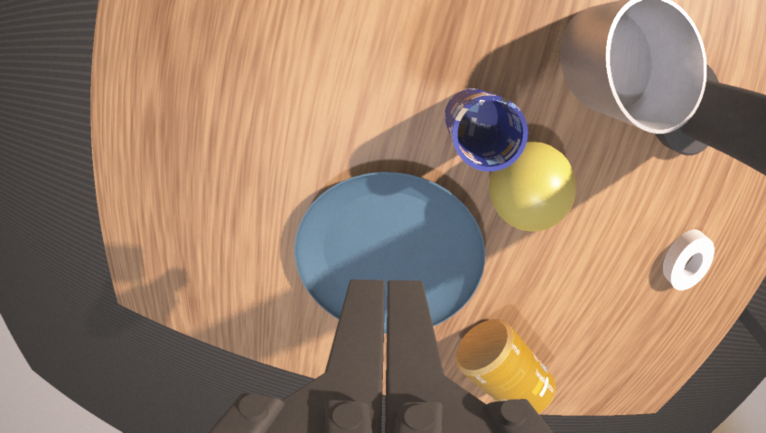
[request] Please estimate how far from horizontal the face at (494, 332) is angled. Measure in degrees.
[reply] ~90°
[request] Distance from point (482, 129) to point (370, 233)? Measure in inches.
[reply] ~5.1 inches
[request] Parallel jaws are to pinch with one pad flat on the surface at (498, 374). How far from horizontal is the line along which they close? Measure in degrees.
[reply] ~82°
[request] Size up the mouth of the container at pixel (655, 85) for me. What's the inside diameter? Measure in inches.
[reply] ~3.4 inches
